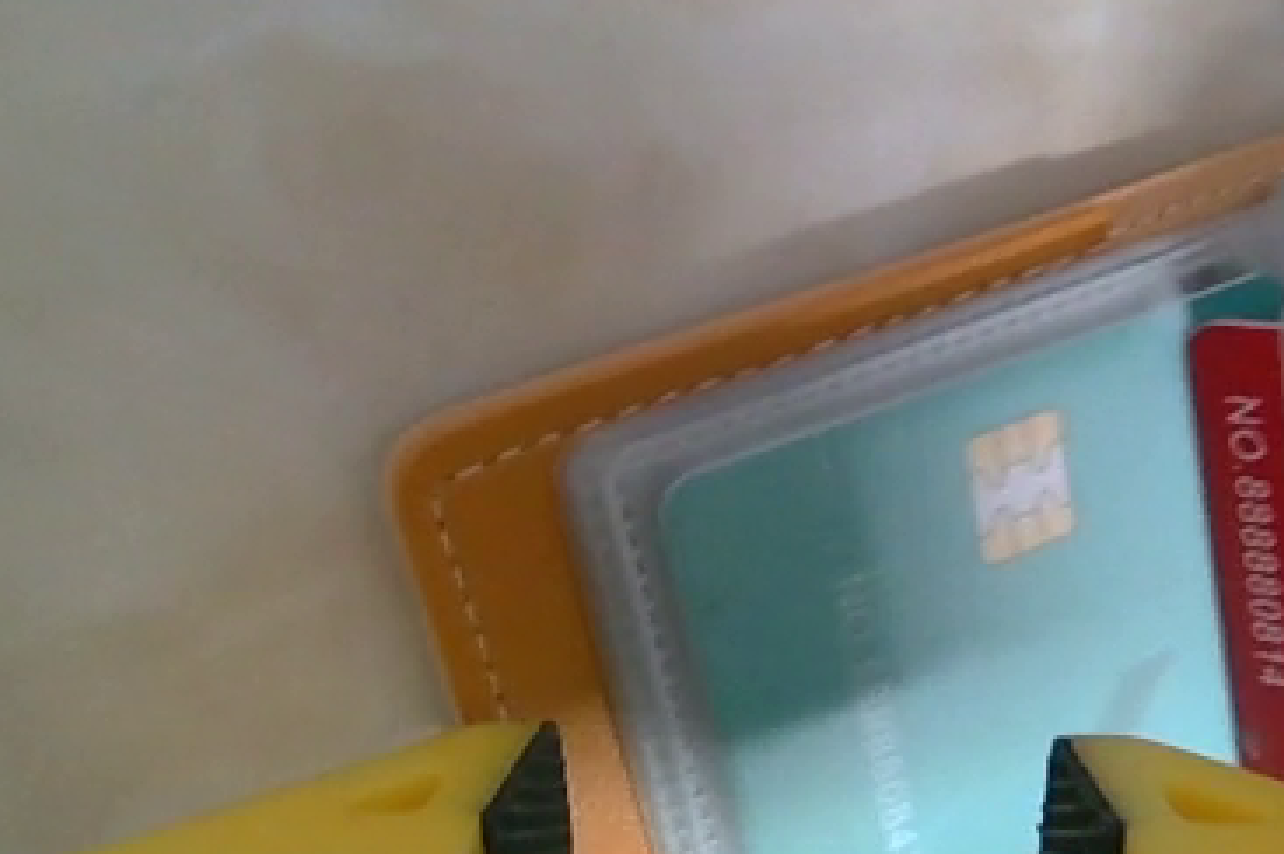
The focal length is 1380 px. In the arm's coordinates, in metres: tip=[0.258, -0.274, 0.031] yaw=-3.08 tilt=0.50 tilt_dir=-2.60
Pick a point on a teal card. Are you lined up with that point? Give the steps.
Teal card: at (953, 579)
Spot straight below the gripper: (728, 701)
Gap right in the picture ≈ 0.019 m
Gap up in the picture ≈ 0.008 m
Picture right, in the arm's axes = (cos(yaw), sin(yaw)) = (cos(-3.08), sin(-3.08)) = (-0.998, -0.062)
Picture up, in the arm's axes = (-sin(yaw), cos(yaw)) = (0.062, -0.998)
Move = gap right × picture right + gap up × picture up = 0.019 × (-0.998, -0.062) + 0.008 × (0.062, -0.998) = (-0.018, -0.009) m
New position = tip + move = (0.258, -0.274) + (-0.018, -0.009) = (0.240, -0.283) m
Distance to move = √((-0.018)² + (-0.009)²) = 0.02012 m
Lined up (within 0.02 m)? 0.02012 ≥ 0.02, so no
